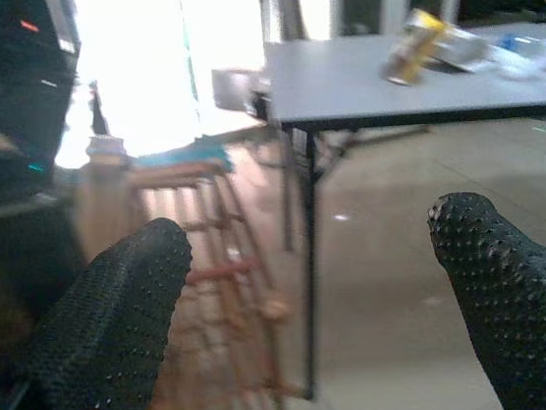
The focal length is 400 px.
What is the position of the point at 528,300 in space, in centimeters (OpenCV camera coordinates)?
(4.3, 1.6, 6.5)

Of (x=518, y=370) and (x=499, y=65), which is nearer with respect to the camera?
(x=518, y=370)

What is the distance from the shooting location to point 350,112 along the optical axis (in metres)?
0.558

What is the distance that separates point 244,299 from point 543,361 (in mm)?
588

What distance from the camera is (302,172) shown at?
2.157ft

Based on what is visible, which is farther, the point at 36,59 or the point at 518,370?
the point at 36,59

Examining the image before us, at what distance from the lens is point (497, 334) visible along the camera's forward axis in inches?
2.84

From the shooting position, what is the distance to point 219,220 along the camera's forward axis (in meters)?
0.841

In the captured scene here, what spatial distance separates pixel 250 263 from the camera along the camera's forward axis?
0.657m

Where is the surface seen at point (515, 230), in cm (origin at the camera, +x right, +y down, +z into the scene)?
(4.8, 0.5, 7.8)

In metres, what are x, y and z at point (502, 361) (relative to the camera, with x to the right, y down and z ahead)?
(0.041, 0.028, 0.071)

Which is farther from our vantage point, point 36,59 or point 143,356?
point 36,59

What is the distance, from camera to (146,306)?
7.6 centimetres

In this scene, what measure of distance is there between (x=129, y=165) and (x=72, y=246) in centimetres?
58.5

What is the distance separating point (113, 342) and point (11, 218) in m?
0.410

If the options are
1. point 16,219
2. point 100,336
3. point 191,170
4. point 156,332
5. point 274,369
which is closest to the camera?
point 100,336

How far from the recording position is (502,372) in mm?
71

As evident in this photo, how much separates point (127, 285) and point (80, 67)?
96.3cm

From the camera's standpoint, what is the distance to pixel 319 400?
923mm

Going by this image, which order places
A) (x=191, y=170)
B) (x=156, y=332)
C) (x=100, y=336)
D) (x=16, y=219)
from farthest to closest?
(x=191, y=170)
(x=16, y=219)
(x=156, y=332)
(x=100, y=336)

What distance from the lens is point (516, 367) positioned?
67 millimetres

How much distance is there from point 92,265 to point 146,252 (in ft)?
0.033

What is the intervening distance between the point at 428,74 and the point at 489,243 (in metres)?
0.707
